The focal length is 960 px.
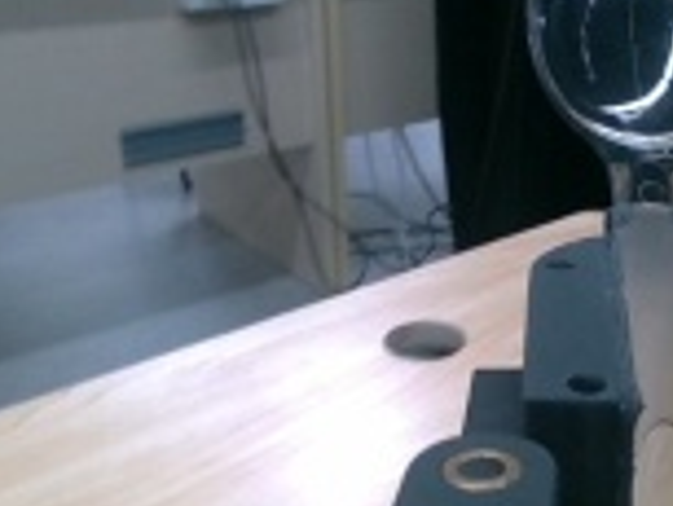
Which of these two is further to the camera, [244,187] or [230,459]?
[244,187]

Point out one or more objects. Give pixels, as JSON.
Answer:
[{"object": "clear plastic spork", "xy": [644, 24]}]

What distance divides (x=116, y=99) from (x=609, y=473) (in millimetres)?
1583

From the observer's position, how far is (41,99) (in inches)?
60.72

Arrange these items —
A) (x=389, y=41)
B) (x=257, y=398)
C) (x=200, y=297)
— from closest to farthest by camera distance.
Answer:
(x=257, y=398), (x=389, y=41), (x=200, y=297)

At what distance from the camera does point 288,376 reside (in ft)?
1.84

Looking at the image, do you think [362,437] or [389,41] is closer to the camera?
[362,437]

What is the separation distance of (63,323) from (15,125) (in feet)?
1.51

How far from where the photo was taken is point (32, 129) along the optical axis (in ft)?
5.09

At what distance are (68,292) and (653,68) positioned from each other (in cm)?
196.3

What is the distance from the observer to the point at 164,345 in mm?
1790

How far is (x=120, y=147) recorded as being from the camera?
1.63m

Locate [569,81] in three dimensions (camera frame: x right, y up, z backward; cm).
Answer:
(2.9, 2.1, -11.5)

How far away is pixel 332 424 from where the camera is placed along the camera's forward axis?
1.677 feet

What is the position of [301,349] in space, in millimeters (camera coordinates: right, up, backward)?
(-18, -57, -583)

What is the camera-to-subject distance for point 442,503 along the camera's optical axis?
6.5cm

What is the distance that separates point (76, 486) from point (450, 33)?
121.0 cm

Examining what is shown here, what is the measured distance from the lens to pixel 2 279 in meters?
2.05
